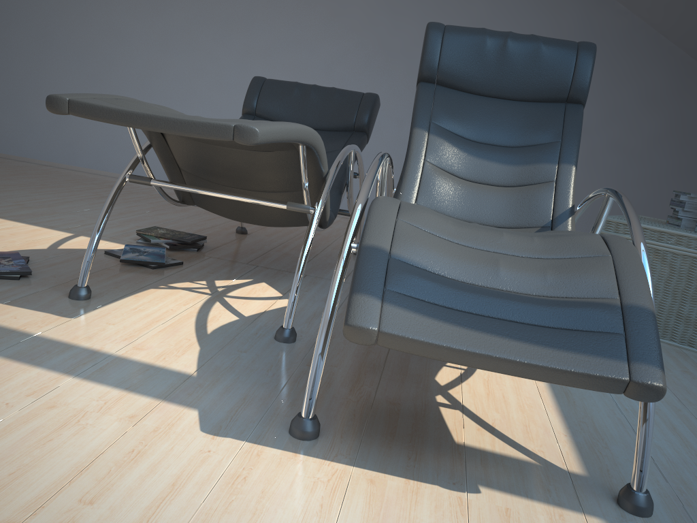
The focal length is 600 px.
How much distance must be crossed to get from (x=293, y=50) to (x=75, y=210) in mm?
2341

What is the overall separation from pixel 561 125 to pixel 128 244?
205 centimetres

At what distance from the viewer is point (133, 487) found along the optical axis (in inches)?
44.9

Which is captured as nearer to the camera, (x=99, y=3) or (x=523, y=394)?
(x=523, y=394)

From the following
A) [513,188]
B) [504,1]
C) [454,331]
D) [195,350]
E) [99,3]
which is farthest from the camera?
[99,3]

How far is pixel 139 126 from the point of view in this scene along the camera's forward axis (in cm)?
164

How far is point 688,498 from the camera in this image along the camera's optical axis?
142 cm

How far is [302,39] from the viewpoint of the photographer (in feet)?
16.6

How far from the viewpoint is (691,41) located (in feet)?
14.3

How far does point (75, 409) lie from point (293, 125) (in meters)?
1.00

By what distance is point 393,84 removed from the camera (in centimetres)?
500

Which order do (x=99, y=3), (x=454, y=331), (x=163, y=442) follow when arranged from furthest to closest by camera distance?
1. (x=99, y=3)
2. (x=163, y=442)
3. (x=454, y=331)

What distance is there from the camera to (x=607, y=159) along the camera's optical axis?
4.83m

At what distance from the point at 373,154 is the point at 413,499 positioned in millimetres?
4126

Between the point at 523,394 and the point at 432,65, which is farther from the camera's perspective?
the point at 432,65

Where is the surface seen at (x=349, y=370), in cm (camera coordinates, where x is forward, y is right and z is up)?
(187, 0, -34)

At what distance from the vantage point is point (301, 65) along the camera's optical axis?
5.09 meters

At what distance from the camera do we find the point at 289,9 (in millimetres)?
5024

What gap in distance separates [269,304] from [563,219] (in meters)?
1.18

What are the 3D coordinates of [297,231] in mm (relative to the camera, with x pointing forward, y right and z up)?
(4213, -359, 211)

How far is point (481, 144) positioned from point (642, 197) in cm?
295

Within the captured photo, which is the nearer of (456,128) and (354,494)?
(354,494)

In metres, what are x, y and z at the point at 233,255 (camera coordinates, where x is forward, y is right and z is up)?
(3.17, -0.61, 0.03)
